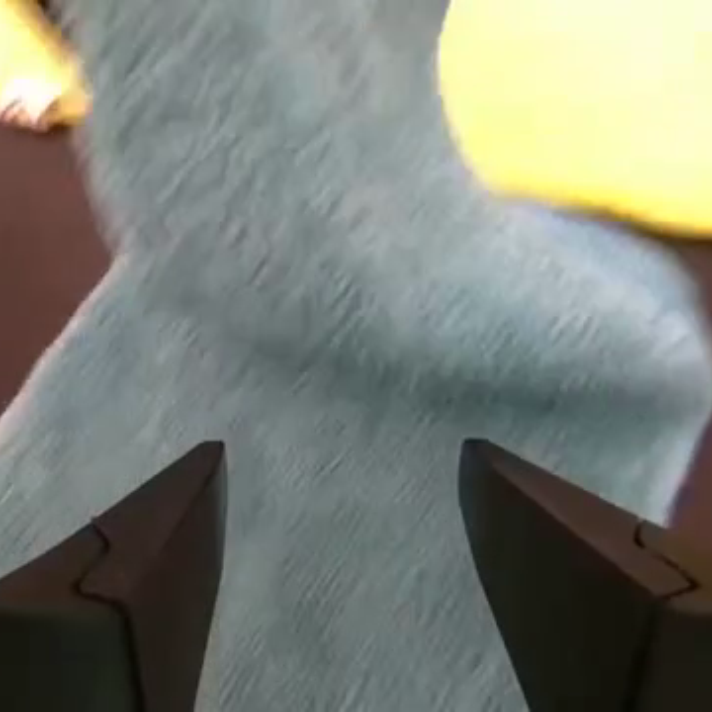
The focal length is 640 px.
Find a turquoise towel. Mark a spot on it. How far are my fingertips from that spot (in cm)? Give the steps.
Where the fingertips would meet: pixel (347, 473), depth: about 11.0 cm
Turquoise towel: pixel (544, 353), depth: about 13.7 cm
Ahead = object depth - fingertip depth = 13.7 - 11.0 = 2.7 cm
Right of the fingertips: about 4.5 cm
Down from the fingertips: about -2.1 cm
Straight-line distance = sqrt(ahead^2 + right^2 + down^2) = sqrt(2.7^2 + 4.5^2 + (-2.1)^2) = 5.7 cm
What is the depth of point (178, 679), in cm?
7.8
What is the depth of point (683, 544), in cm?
6.9
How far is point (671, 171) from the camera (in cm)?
17.6
